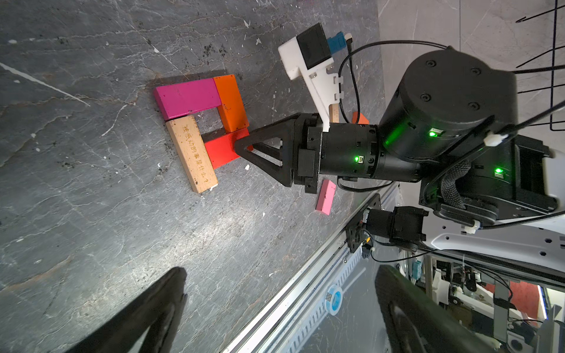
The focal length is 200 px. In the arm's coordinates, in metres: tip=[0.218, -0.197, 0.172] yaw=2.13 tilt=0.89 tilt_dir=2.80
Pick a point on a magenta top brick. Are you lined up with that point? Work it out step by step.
Magenta top brick: pixel (191, 97)
Where the gripper would land if lowered vertically: (177, 223)
Gap right in the image: about 0.006 m
Gap up in the image: about 0.124 m
Image right, in the arm's axes = (cos(yaw), sin(yaw)) = (cos(2.13), sin(2.13)) = (-0.531, 0.848)
Image up, in the arm's axes = (-sin(yaw), cos(yaw)) = (-0.848, -0.531)
Move = gap right * image right + gap up * image up = 0.006 * (-0.531, 0.848) + 0.124 * (-0.848, -0.531) = (-0.108, -0.061) m
New position = tip + move = (0.218, -0.197) + (-0.108, -0.061) = (0.110, -0.258) m
Distance to move = sqrt((-0.108)^2 + (-0.061)^2) = 0.124 m
Lined up (within 0.02 m)? 0.124 >= 0.02, so no
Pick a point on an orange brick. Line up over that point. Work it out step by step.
Orange brick: pixel (232, 112)
Where the gripper would land if lowered vertically: (177, 223)
Gap right in the image: about 0.054 m
Gap up in the image: about 0.120 m
Image right, in the arm's axes = (cos(yaw), sin(yaw)) = (cos(2.13), sin(2.13)) = (-0.531, 0.848)
Image up, in the arm's axes = (-sin(yaw), cos(yaw)) = (-0.848, -0.531)
Move = gap right * image right + gap up * image up = 0.054 * (-0.531, 0.848) + 0.120 * (-0.848, -0.531) = (-0.130, -0.018) m
New position = tip + move = (0.218, -0.197) + (-0.130, -0.018) = (0.088, -0.215) m
Distance to move = sqrt((-0.130)^2 + (-0.018)^2) = 0.131 m
Lined up before moving (within 0.02 m)? 0.131 >= 0.02, so no
